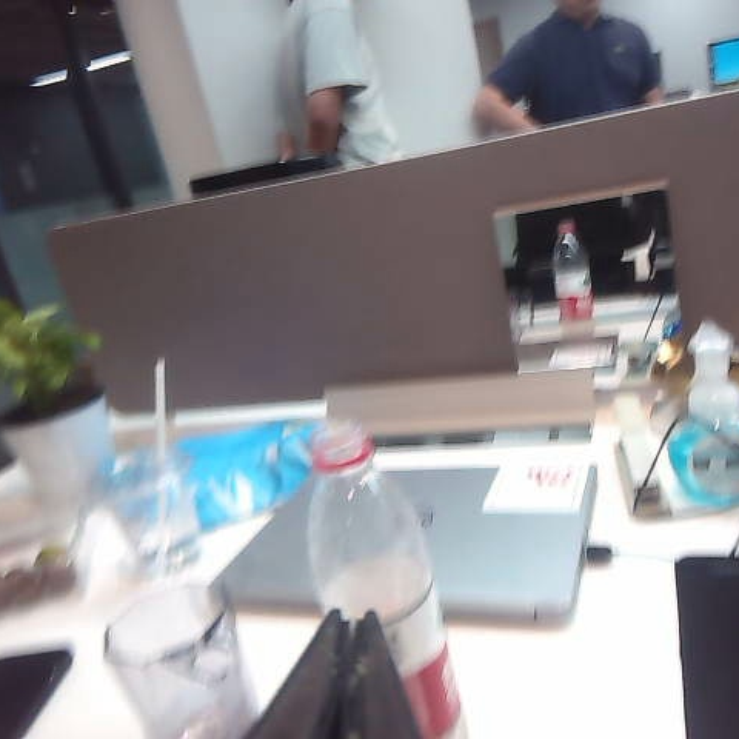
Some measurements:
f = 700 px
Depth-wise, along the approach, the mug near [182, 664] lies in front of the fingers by 19.3 cm.
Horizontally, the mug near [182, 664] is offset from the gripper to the left.
